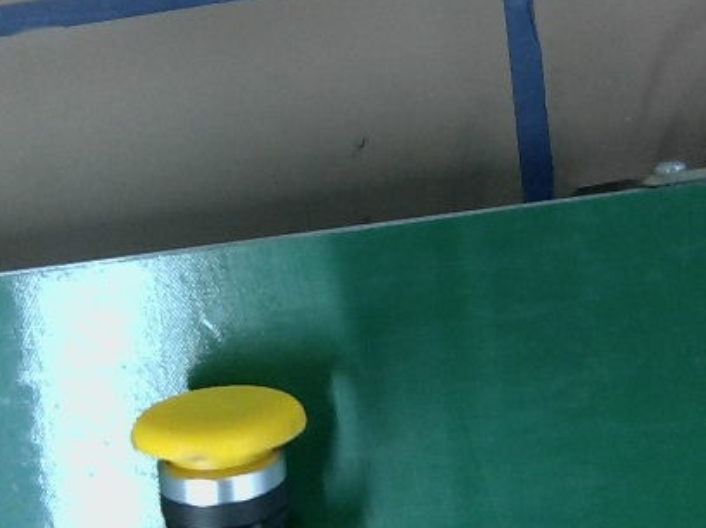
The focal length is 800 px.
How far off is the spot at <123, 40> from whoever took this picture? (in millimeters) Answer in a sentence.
The distance between the lens and the spot at <123, 40> is 270 millimeters.
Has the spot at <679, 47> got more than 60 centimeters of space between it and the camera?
No.
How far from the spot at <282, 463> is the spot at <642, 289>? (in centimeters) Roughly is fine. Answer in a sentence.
The spot at <642, 289> and the spot at <282, 463> sit about 10 centimeters from each other.
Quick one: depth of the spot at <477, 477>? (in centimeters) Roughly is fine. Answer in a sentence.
The spot at <477, 477> is at a depth of 20 centimeters.
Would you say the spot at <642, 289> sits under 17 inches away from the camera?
Yes.
